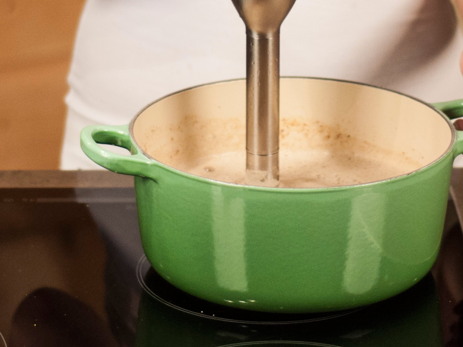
I'd like the distance from the camera to the surface at (184,16).
A. 164 centimetres
B. 103 centimetres
-> B
I'd like the distance from the camera to the cream-colored pot interior.
A. 87 centimetres
B. 510 centimetres
C. 283 centimetres
D. 157 centimetres
-> A
I'd like the distance from the camera to the stainless steel blender shaft at pixel (262,43).
A. 34 centimetres
B. 69 centimetres
C. 49 centimetres
-> B
I'd like the distance from the camera to the surface at (12,239).
A. 141 centimetres
B. 76 centimetres
-> B
I'd like the distance from the camera to the surface at (377,203).
A. 137 centimetres
B. 63 centimetres
C. 29 centimetres
-> B
I'd like the distance from the camera to the surface at (386,258).
A. 270 centimetres
B. 66 centimetres
C. 133 centimetres
D. 32 centimetres
-> B
Between the cream-colored pot interior at pixel (305,133) and the stainless steel blender shaft at pixel (262,43), what's the distance?
A. 20 centimetres
B. 11 centimetres
-> A
Please determine how far apart the surface at (386,258) and the surface at (184,16) are.
A. 46 centimetres
B. 27 centimetres
-> A
